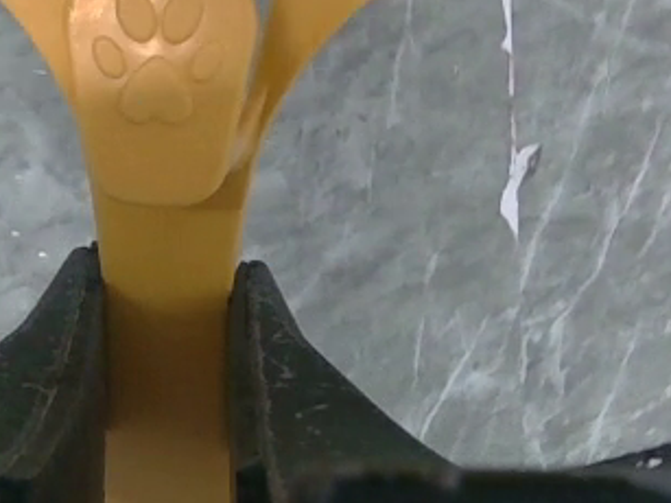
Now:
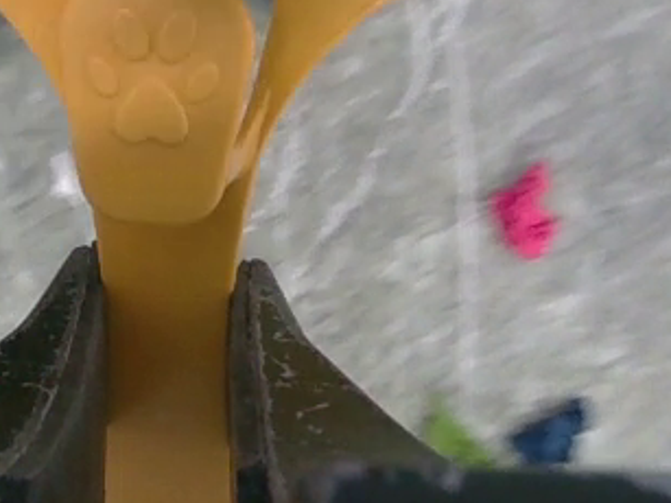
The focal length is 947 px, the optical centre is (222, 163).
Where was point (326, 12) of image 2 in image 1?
moved
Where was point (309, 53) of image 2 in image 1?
moved
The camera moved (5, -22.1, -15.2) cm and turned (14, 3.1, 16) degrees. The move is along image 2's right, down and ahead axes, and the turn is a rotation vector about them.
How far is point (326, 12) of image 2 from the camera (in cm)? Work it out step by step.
Match in image 1: it moved, so can't triangulate
Depth by eye ≈ 11.3 cm
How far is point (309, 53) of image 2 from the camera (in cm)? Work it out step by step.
Match in image 1: it moved, so can't triangulate
Depth by eye ≈ 11.6 cm
